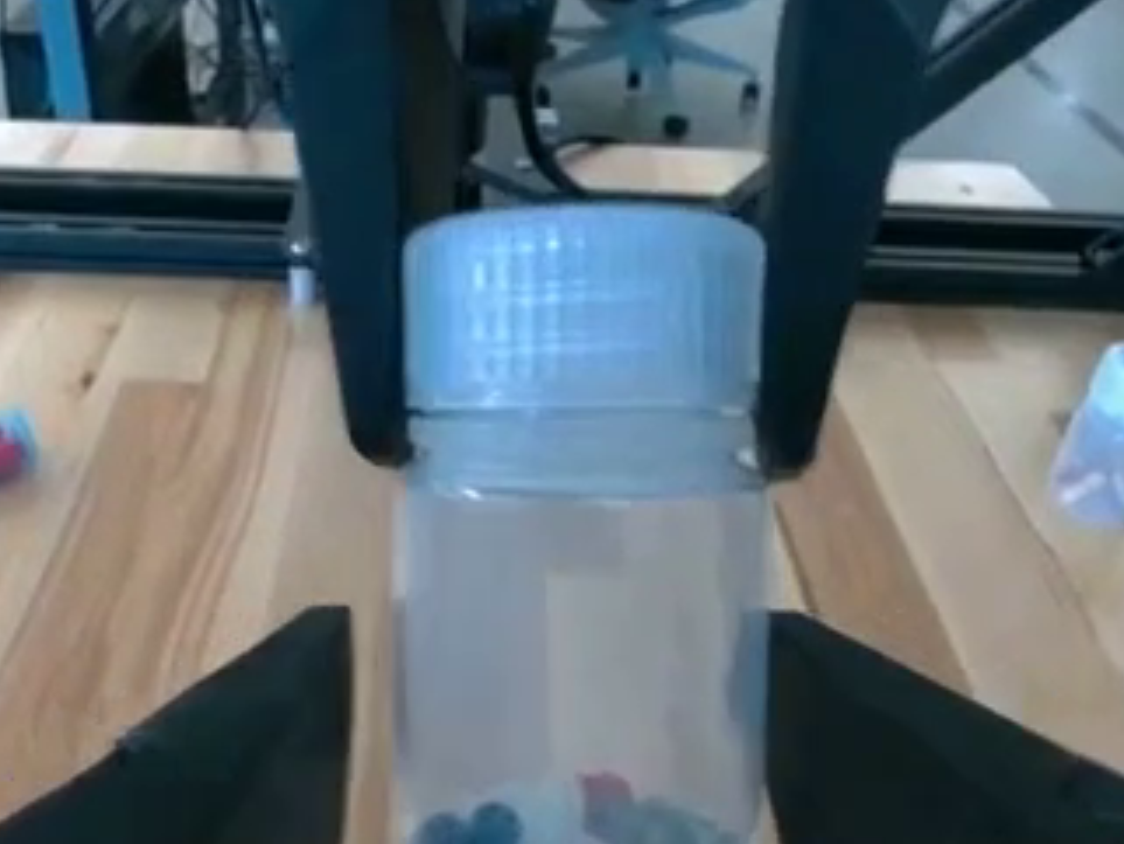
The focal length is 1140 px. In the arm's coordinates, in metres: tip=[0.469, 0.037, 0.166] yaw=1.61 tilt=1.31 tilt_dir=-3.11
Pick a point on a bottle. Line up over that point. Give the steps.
Bottle: at (586, 635)
Spot straight below the gripper: (574, 666)
Error right in the picture: about 0.000 m
Error up in the picture: about -0.010 m (as if seen from straight overhead; perspective puts the point's pixel above the landing spot)
Picture right, in the arm's axes = (cos(yaw), sin(yaw)) = (cos(1.61), sin(1.61)) = (-0.039, 0.999)
Picture up, in the arm's axes = (-sin(yaw), cos(yaw)) = (-0.999, -0.039)
Move = error right * picture right + error up * picture up = 0.000 * (-0.039, 0.999) + (-0.010) * (-0.999, -0.039) = (0.010, 0.000) m
New position = tip + move = (0.469, 0.037) + (0.010, 0.000) = (0.479, 0.037) m
Length of the move = sqrt(0.010^2 + 0.000^2) = 0.010 m
Lined up before the move (within 0.02 m)? 0.010 < 0.02, so yes
